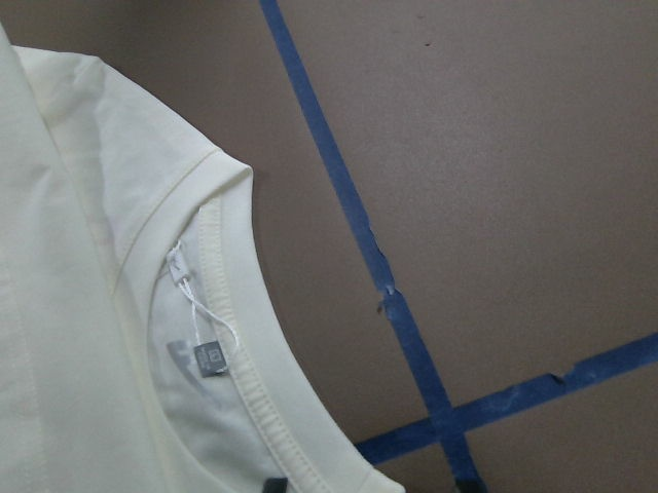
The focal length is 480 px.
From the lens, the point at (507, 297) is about 0.205 m away.
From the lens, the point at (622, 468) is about 0.174 m away.
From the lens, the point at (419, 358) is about 0.202 m away.
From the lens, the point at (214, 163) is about 0.252 m away.
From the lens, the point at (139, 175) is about 0.259 m away.
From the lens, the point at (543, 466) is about 0.179 m away.
